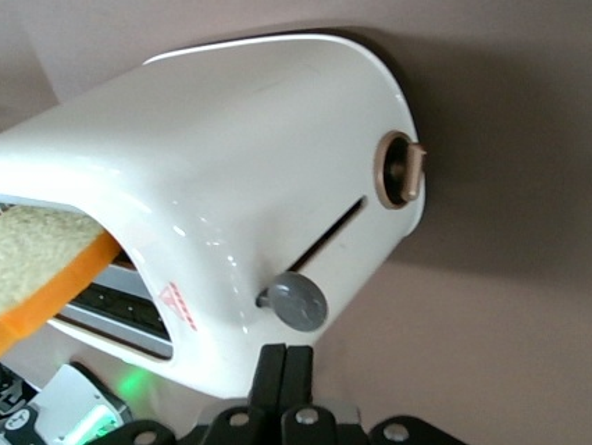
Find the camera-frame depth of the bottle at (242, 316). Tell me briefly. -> I can't find the bottle in this picture.
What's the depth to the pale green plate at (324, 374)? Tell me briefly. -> I don't see a pale green plate.
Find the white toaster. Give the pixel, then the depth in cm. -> (252, 193), 20.5 cm
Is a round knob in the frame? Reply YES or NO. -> YES
